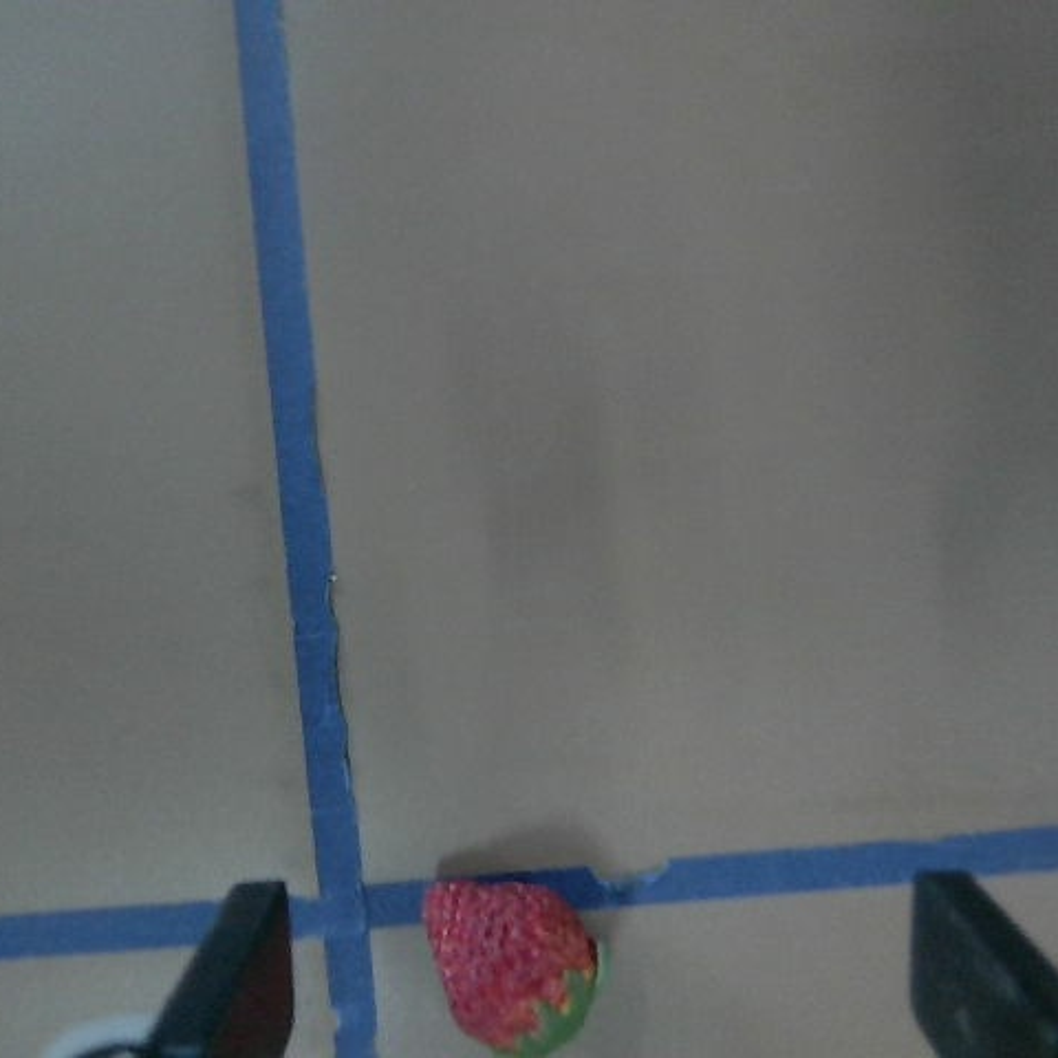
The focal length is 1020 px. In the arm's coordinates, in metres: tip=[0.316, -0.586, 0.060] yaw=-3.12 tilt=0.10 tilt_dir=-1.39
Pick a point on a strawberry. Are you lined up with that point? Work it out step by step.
Strawberry: pixel (516, 957)
Going straight down, the gripper lands at: (581, 801)
Error right in the picture ≈ -0.014 m
Error up in the picture ≈ -0.024 m
Picture right, in the arm's axes = (cos(yaw), sin(yaw)) = (cos(-3.12), sin(-3.12)) = (-1.000, -0.022)
Picture up, in the arm's axes = (-sin(yaw), cos(yaw)) = (0.022, -1.000)
Move = error right · picture right + error up · picture up = -0.014 · (-1.000, -0.022) + (-0.024) · (0.022, -1.000) = (0.013, 0.024) m
Target = tip + move = (0.316, -0.586) + (0.013, 0.024) = (0.329, -0.562) m
Distance to move = √(0.013² + 0.024²) = 0.027 m
Lined up (within 0.02 m)? 0.027 ≥ 0.02, so no
